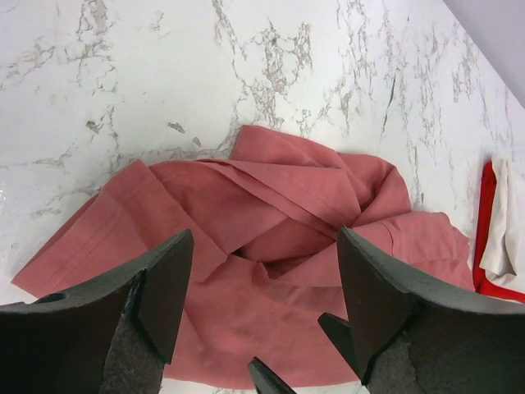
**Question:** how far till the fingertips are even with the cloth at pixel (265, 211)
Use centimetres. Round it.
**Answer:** around 9cm

